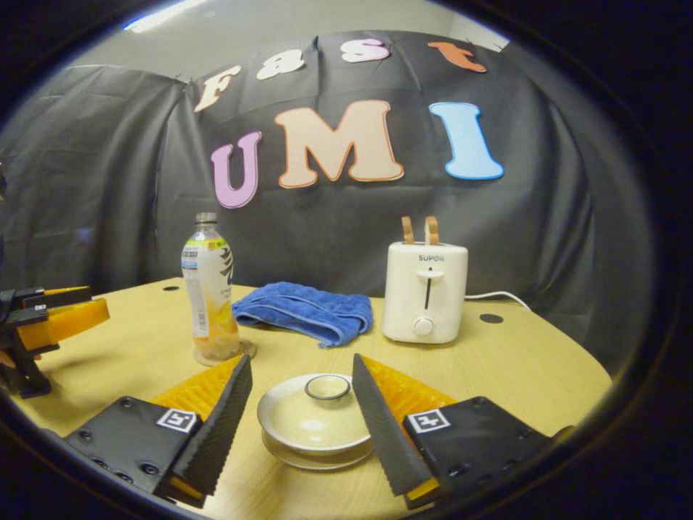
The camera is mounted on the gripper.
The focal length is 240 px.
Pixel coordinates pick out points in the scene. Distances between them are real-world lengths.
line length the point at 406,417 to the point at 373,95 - 841 millimeters
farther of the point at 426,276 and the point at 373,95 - The point at 373,95
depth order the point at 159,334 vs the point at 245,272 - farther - The point at 245,272
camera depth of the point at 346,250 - 710 millimeters
